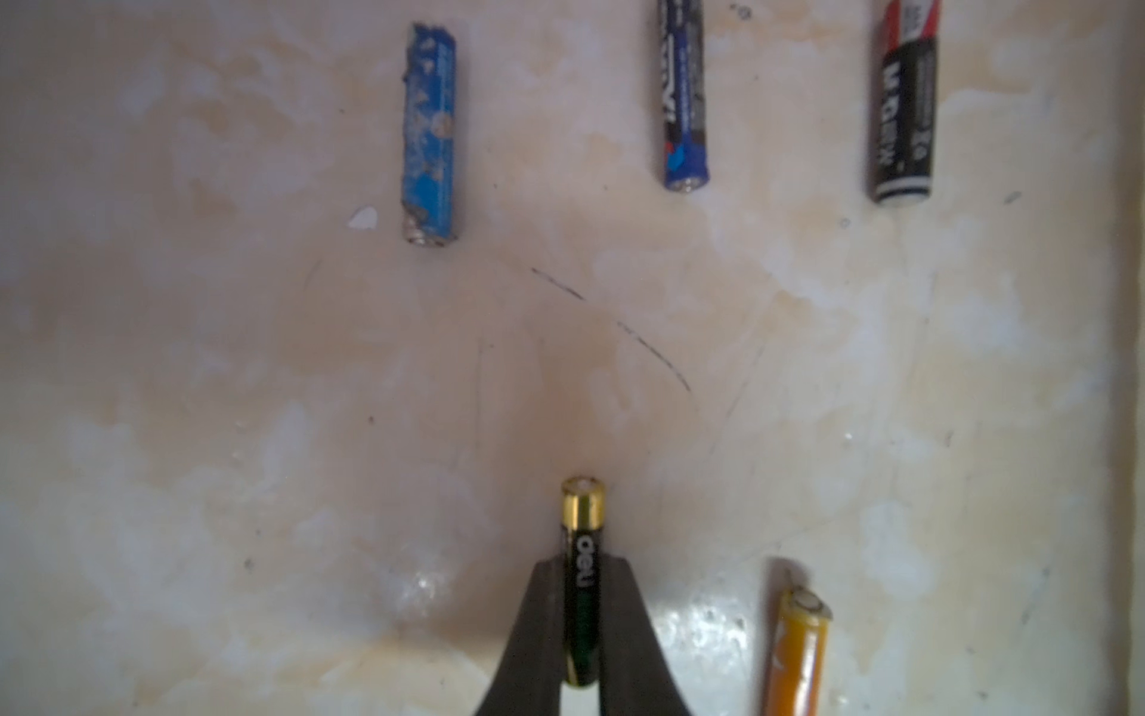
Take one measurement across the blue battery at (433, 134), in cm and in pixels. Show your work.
Actual size ≈ 1.0 cm
Edge pixels: (404, 134), (453, 134)
Size in pixels = 453 - 404 = 49 px
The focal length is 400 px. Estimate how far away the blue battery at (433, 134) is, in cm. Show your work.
Depth = focal length · actual size / size in pixels = 400 · 1.0 / 49 = 8.2 cm
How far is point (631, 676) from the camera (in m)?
0.06
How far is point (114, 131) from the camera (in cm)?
9.5
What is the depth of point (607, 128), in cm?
9.6
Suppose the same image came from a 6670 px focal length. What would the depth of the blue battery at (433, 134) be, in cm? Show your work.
Depth = focal length · actual size / size in pixels = 6670 · 1.0 / 49 = 136.1 cm
